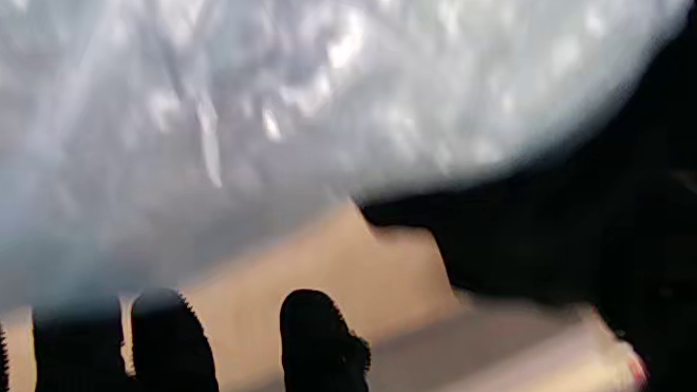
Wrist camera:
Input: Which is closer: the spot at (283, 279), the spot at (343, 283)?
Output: The spot at (283, 279).
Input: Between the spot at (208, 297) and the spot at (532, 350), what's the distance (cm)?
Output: 52.9 cm.
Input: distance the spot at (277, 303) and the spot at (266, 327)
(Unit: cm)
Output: 3.2 cm.
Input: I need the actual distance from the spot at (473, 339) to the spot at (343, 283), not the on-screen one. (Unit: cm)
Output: 33.2 cm.
